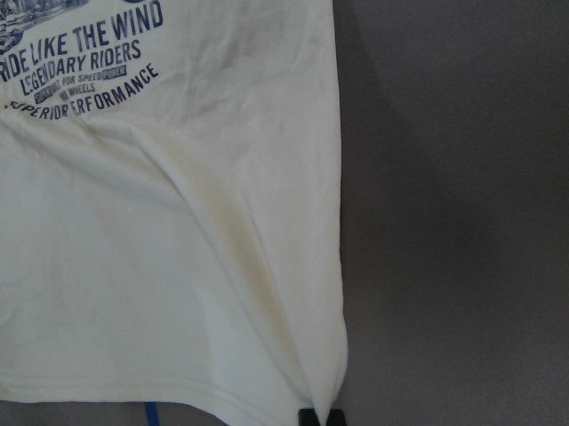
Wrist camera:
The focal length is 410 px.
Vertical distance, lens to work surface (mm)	246
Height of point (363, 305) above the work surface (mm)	0
